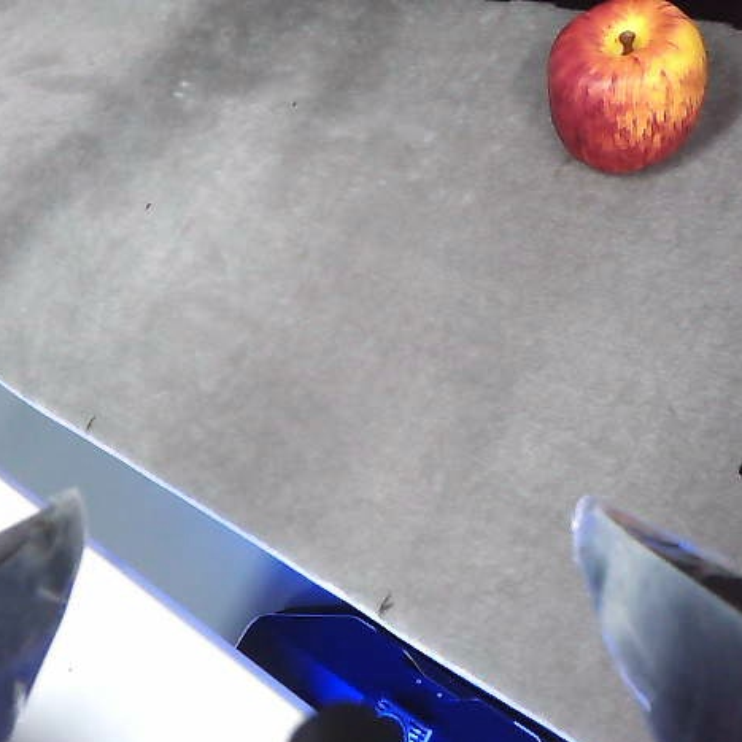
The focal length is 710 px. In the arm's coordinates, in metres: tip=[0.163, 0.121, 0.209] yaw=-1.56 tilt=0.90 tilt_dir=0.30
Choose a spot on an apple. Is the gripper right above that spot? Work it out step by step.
Apple: pixel (628, 64)
Going straight down, the gripper lands at: (494, 651)
Offset right in the image ≈ 0.090 m
Offset up in the image ≈ 0.228 m
Image right, in the arm's axes = (cos(yaw), sin(yaw)) = (cos(-1.56), sin(-1.56)) = (0.011, -1.000)
Image up, in the arm's axes = (-sin(yaw), cos(yaw)) = (1.000, 0.011)
Move = offset right × image right + offset up × image up = 0.090 × (0.011, -1.000) + 0.228 × (1.000, 0.011) = (0.229, -0.087) m
Goal = tip + move = (0.163, 0.121) + (0.229, -0.087) = (0.392, 0.034) m
Length of the move = √(0.229² + (-0.087)²) = 0.245 m
Lined up (within 0.02 m)? 0.245 ≥ 0.02, so no
